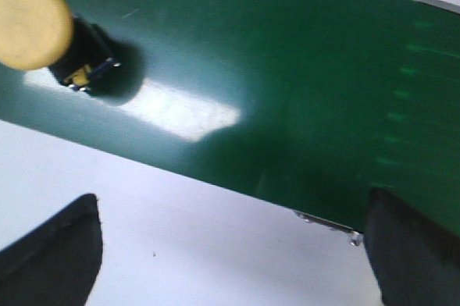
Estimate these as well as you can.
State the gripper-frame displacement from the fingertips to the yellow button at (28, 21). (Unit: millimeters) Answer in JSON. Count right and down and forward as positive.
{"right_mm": -89, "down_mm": -51, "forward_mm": 69}
